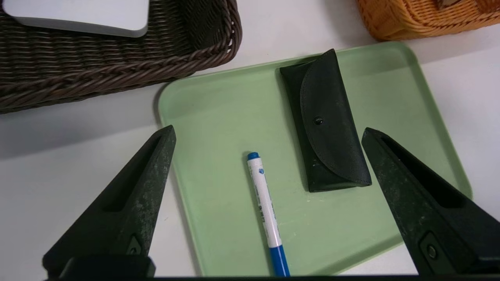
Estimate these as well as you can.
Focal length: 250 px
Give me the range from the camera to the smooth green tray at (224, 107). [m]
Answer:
Its depth is about 0.312 m.
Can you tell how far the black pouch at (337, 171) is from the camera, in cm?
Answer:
28.9 cm from the camera.
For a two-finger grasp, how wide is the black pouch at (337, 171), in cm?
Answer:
About 6.7 cm across.
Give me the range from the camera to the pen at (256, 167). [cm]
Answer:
The camera is 28.7 cm from the pen at (256, 167).
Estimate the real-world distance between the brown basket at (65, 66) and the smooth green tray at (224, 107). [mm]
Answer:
Looks like 181 mm.
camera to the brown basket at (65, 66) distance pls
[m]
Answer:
0.274 m from the camera.
